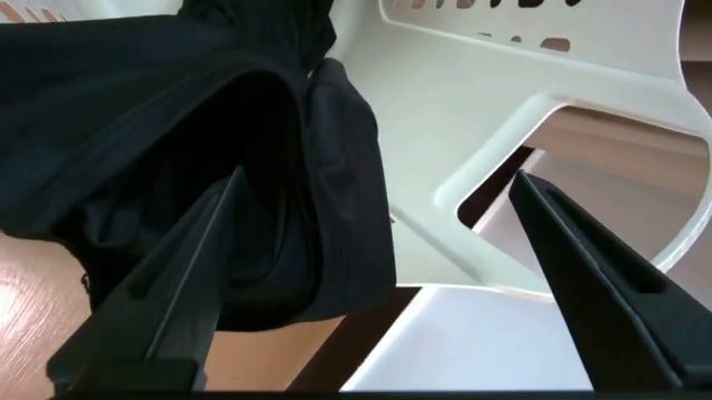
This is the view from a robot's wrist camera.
<question>Find the distance between point x=346, y=352 and the camera. [m]</question>
<answer>About 0.593 m.</answer>
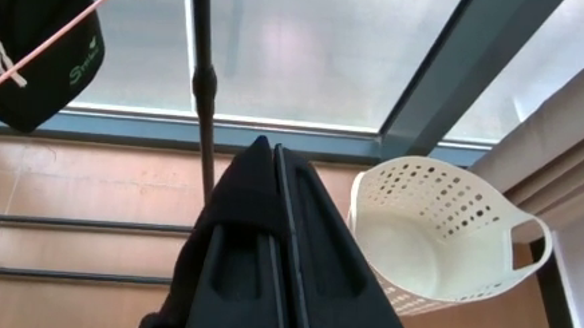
<question>Find the distance between point x=121, y=154 and the camera. [m]</question>
<answer>About 1.388 m.</answer>
